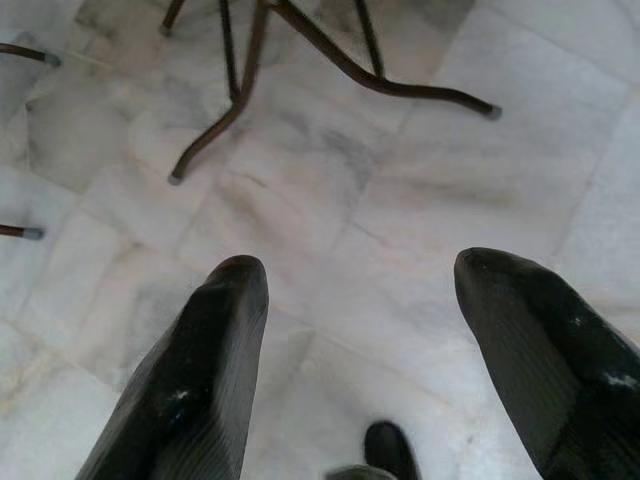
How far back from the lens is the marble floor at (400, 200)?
~72.6 centimeters
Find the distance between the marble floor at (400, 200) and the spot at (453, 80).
~28.3 centimeters
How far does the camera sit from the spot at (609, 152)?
~68.9 centimeters
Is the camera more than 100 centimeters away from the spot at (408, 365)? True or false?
false
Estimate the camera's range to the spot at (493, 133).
~74.1 centimeters
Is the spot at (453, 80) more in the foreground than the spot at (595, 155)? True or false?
false
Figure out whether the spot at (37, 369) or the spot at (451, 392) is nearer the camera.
the spot at (451, 392)
